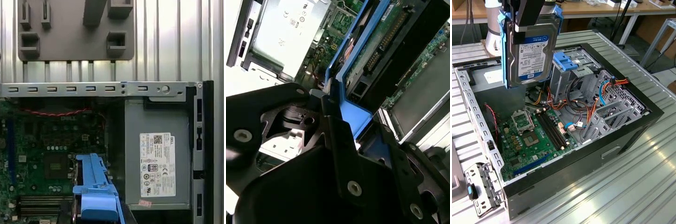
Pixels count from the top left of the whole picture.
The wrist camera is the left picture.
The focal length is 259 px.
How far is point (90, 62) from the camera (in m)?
0.465
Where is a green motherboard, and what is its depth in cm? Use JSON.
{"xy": [38, 163], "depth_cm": 44.9}
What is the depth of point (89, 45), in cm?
45.7
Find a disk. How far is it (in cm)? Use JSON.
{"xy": [95, 206], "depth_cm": 12.0}
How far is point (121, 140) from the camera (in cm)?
33.0
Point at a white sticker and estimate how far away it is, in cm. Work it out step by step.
Position in the image: (159, 163)
Edge pixels: (157, 133), (158, 196)
Apparent span = √((158 − 157)² + (196 − 133)²) = 63 px
Real span ≈ 7.7 cm
Distance = focal length × real span ÷ apparent span = 259 × 7.7 ÷ 63 = 31.7 cm
